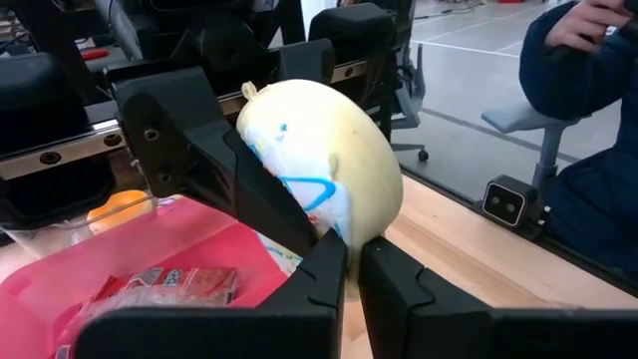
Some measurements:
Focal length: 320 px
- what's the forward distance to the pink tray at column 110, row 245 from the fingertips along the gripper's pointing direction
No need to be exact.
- It's 22 cm.
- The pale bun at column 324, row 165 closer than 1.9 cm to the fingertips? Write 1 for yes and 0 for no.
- 0
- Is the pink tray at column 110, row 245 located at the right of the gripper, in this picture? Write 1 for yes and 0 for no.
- 0
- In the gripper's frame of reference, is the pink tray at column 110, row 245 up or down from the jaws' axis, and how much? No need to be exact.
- Go 13 cm down.
